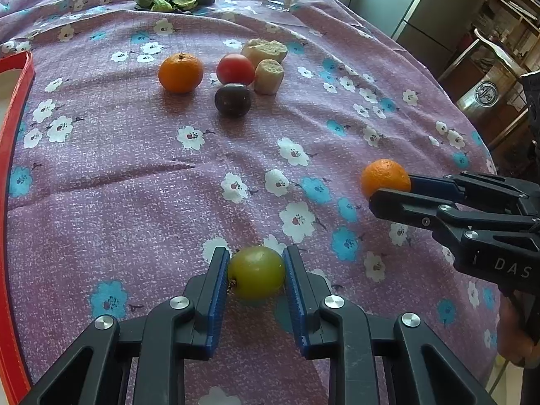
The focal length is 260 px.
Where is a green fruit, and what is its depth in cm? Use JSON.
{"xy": [256, 272], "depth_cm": 10.6}
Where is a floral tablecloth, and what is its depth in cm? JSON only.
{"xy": [153, 171], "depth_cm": 14.9}
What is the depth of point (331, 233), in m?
0.16
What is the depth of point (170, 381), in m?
0.05
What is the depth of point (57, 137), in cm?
14.1
